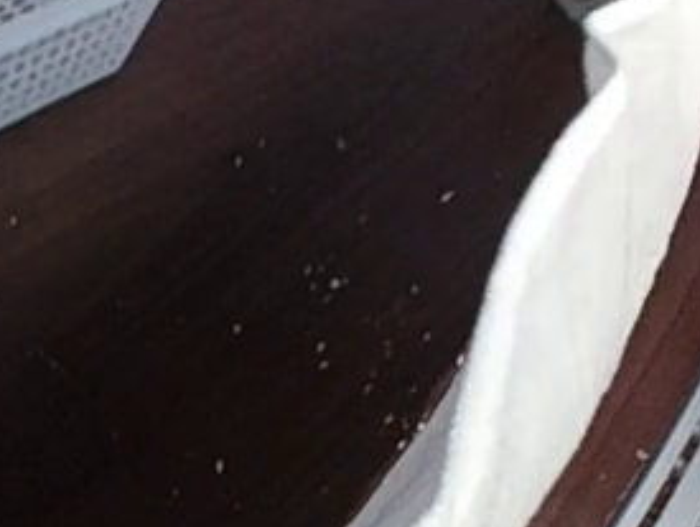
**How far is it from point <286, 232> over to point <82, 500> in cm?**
Roughly 18cm.

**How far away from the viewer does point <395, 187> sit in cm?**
Roughly 50cm.

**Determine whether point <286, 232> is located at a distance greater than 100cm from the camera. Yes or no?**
No.

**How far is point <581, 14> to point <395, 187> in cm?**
Roughly 29cm.

